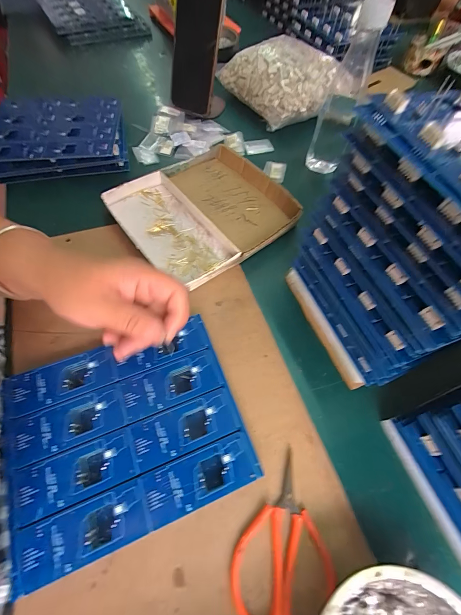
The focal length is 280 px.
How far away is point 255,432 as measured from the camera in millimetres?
267

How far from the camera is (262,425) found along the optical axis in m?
0.27

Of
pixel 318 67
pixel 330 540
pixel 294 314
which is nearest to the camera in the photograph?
pixel 330 540

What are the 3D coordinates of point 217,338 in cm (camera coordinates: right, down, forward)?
(-1.4, 3.5, 30.8)

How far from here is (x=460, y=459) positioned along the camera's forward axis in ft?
0.70

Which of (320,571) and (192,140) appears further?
(192,140)

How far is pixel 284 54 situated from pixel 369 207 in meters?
0.44

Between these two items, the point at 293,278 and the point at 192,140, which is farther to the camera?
the point at 192,140

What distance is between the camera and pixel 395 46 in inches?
25.23

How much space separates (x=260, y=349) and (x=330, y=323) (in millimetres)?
85

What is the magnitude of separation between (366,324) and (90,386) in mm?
261

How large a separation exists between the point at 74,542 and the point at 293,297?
30.3 centimetres

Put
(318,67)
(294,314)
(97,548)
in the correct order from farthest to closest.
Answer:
1. (318,67)
2. (294,314)
3. (97,548)

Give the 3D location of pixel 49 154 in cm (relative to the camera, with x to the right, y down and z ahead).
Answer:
(-26.1, -22.1, 40.1)

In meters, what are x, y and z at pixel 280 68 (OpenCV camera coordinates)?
(0.087, -0.412, 0.480)

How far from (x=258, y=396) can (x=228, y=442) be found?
0.06 m

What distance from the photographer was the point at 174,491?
0.736 feet

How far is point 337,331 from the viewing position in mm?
307

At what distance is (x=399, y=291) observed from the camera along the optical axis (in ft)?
0.72

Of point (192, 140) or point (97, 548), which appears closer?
point (97, 548)

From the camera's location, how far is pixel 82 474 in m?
0.23

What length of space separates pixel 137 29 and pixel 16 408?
0.98 meters

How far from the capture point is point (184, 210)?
0.40 m
